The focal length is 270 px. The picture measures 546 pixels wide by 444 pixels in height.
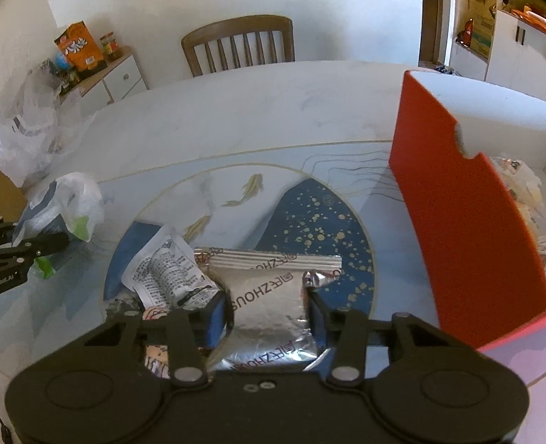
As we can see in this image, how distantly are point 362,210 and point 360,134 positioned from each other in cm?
11.4

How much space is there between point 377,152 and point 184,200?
204 millimetres

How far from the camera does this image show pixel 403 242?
0.640ft

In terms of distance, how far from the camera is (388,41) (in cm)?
86.0

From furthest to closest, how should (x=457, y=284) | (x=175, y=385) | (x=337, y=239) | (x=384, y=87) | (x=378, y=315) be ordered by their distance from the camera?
1. (x=384, y=87)
2. (x=337, y=239)
3. (x=378, y=315)
4. (x=457, y=284)
5. (x=175, y=385)

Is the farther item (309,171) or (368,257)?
(309,171)

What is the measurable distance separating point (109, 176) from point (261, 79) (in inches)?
11.10

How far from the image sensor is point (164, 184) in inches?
10.74

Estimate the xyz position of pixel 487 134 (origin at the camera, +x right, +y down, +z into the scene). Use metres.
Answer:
(0.228, -0.097, 0.205)

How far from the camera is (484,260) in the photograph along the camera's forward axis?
106mm

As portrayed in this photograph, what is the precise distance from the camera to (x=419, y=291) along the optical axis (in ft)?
0.554

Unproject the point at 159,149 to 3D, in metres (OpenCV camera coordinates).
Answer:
(-0.147, -0.096, 0.317)

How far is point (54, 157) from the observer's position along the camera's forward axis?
35.7cm

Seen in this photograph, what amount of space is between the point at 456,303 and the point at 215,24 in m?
1.079

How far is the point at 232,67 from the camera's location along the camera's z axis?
37.99 inches

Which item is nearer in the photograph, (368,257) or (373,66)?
(368,257)

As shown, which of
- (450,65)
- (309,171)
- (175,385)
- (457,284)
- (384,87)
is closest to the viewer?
(175,385)

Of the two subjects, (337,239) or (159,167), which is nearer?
(337,239)

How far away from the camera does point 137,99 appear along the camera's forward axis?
452 mm

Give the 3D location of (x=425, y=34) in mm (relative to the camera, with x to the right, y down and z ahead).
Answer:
(1515, -1906, 1858)

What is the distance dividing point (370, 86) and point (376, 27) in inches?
31.38

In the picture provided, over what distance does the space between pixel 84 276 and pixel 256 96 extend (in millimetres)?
325

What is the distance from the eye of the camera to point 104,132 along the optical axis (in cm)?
39.4
